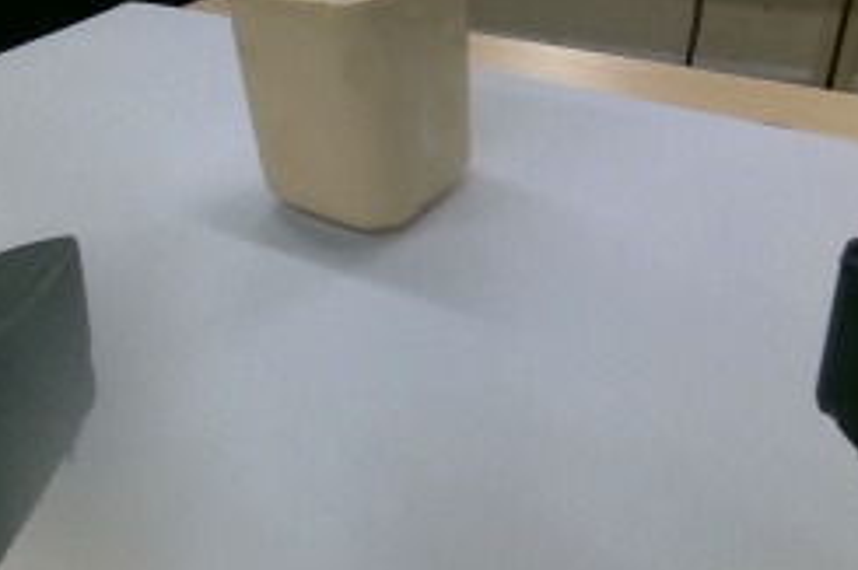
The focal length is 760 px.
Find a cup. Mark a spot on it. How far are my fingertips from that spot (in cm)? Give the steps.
Where the fingertips would meet: at (443, 254), depth ≈ 11.2 cm
Cup: at (351, 61), depth ≈ 29.3 cm
Forward = object depth − fingertip depth = 29.3 − 11.2 = 18.1 cm
Right of the fingertips ≈ -2.1 cm
Down from the fingertips ≈ -6.4 cm
Straight-line distance = √(forward² + right² + down²) = √(18.1² + (-2.1)² + (-6.4)²) = 19.3 cm
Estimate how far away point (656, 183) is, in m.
0.36
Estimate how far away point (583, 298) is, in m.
0.30
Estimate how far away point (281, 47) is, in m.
0.31
